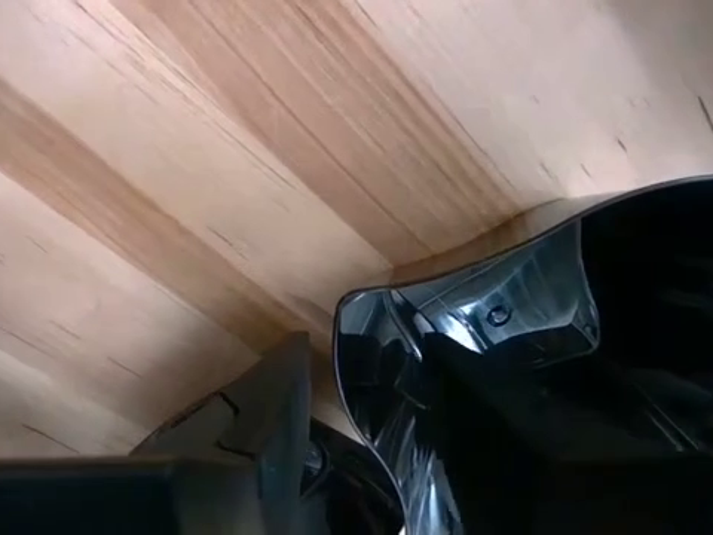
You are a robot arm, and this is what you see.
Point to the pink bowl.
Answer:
Not in the image
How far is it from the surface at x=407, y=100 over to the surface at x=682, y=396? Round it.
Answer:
9 centimeters
